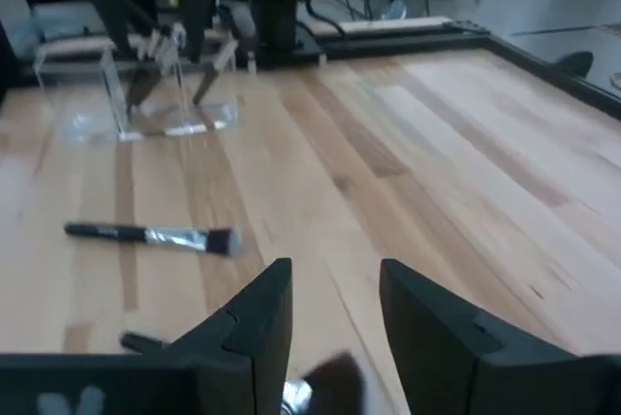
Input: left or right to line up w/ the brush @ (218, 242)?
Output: I'd say left.
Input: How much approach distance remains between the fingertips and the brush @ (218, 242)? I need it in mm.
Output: 167 mm ahead.
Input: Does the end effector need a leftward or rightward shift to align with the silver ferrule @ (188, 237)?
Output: Left for the silver ferrule @ (188, 237).
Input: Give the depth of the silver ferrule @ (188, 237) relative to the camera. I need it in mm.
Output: The depth is 297 mm.
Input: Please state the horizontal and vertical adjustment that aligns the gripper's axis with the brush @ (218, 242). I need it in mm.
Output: In the end effector's frame, pointing the fingers straight at the brush @ (218, 242) calls for a shift of 71 mm left and 73 mm down.
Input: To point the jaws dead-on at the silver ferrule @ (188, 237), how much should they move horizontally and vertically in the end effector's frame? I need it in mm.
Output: Move the gripper 94 mm left and 72 mm down.
